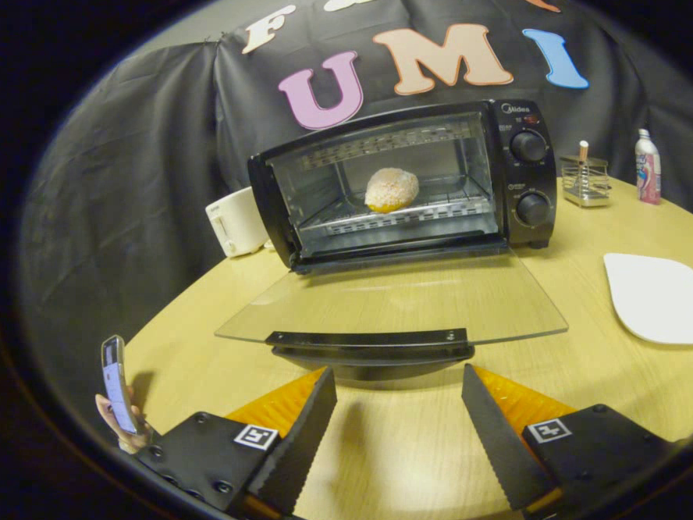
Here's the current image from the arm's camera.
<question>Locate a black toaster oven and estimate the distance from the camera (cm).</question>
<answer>(519,176), 19.8 cm</answer>
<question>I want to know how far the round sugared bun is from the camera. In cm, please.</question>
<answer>26.5 cm, roughly.</answer>
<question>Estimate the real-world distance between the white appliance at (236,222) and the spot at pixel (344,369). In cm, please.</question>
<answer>Looks like 50.2 cm.</answer>
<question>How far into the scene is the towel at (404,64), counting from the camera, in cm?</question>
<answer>I can't see the towel here.</answer>
